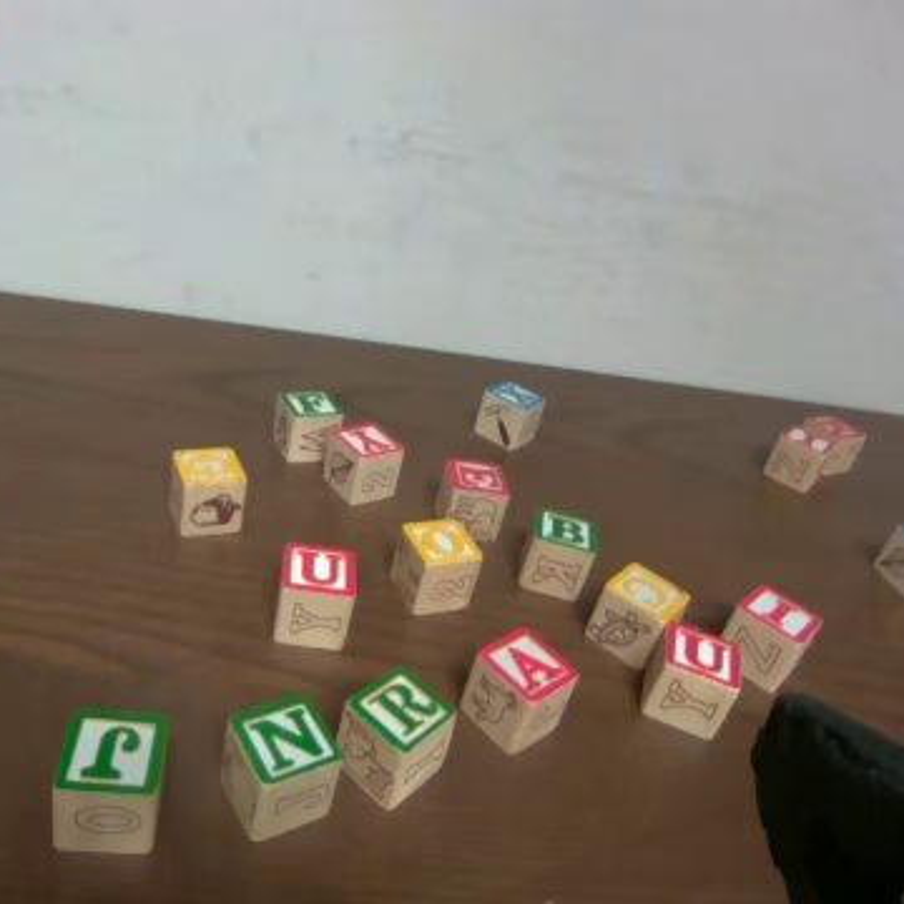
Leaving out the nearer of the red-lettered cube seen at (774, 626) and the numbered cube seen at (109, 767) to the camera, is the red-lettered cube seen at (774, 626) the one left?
yes
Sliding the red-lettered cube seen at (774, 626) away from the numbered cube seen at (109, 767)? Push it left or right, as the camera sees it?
right
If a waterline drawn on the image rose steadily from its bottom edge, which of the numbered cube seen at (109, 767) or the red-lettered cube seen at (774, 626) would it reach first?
the numbered cube
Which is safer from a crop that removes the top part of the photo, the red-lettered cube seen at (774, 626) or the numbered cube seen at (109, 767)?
the numbered cube
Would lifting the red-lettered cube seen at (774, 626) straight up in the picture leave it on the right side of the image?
yes
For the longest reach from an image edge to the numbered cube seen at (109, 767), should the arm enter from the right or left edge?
right
